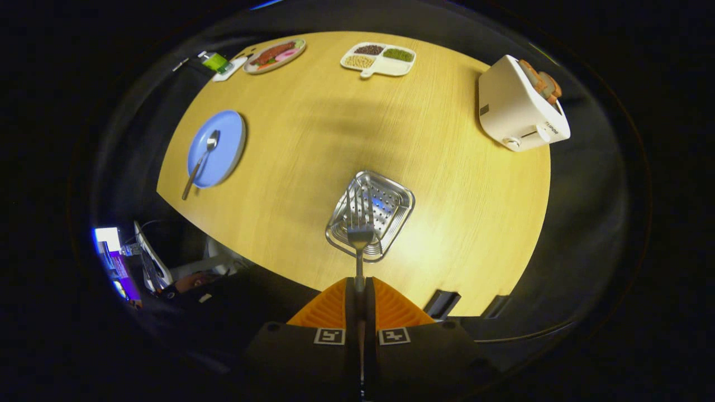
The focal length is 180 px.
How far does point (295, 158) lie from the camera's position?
0.303m

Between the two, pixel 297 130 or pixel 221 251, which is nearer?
pixel 297 130

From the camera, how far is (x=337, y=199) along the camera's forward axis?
0.298 meters

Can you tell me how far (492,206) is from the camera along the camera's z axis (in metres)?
0.276

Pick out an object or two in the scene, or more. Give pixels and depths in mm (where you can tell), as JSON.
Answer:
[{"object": "white toaster", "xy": [519, 106]}, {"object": "spoon", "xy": [202, 161]}, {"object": "yellow bench", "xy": [447, 167], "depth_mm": 280}, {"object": "wire cutlery holder", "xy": [391, 195]}, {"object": "blue plate", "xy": [229, 139], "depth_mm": 303}, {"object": "fork", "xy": [359, 223]}]

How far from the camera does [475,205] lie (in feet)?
0.917

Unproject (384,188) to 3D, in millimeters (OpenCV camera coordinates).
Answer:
(34, -36, 281)

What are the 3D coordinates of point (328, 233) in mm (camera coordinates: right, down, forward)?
(-56, 47, 299)

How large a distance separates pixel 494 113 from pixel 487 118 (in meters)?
0.025

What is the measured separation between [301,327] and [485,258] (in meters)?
0.348

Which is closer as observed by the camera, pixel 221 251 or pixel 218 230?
pixel 218 230

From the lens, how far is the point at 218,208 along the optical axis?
0.317 m

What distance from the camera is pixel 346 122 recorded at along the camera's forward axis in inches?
11.48

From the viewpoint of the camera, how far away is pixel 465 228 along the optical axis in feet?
0.930

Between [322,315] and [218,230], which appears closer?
[322,315]

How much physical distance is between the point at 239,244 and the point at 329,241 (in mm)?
201

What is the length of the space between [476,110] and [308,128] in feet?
1.106

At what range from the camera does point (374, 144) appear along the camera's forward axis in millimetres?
290
